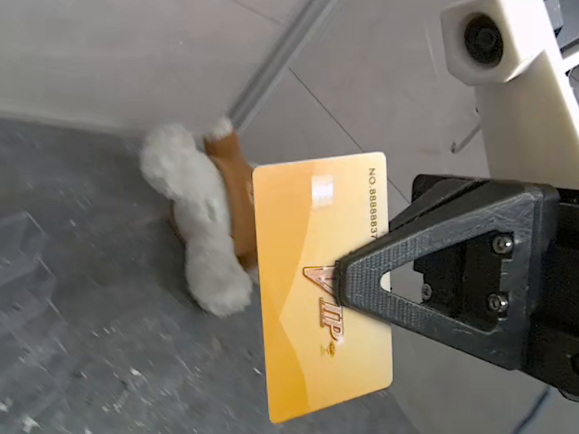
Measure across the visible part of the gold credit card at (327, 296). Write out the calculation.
Actual size ≈ 8.4 cm
Edges: (319, 160), (334, 403)
Size in pixels = sqrt((334 - 319)^2 + (403 - 160)^2) = 243 px
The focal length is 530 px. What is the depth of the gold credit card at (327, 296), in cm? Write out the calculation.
Depth = focal length * actual size / size in pixels = 530 * 8.4 / 243 = 18.3 cm
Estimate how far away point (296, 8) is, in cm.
86.6
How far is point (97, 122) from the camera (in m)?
0.759
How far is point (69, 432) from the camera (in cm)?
41.1
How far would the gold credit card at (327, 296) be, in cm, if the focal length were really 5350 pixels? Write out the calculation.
Depth = focal length * actual size / size in pixels = 5350 * 8.4 / 243 = 184.9 cm
